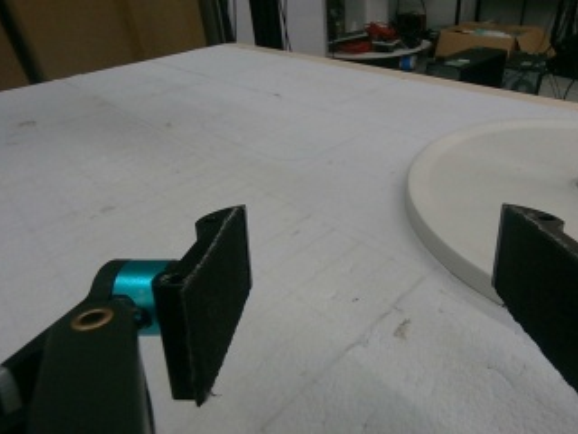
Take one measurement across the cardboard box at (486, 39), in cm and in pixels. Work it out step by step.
Actual span ≈ 64.8 cm
Edges: (439, 40), (547, 38)
Span in the image = sqrt((547 - 439)^2 + (40 - 38)^2) = 108 px
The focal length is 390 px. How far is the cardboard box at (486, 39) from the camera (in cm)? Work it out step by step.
Distance from the camera = focal length * actual span / span in the image = 390 * 64.8 / 108 = 234.0 cm
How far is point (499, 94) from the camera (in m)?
0.39
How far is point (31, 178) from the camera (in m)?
0.29
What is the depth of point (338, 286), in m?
0.18
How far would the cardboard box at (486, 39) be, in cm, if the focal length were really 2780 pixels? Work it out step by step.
Distance from the camera = focal length * actual span / span in the image = 2780 * 64.8 / 108 = 1668.0 cm
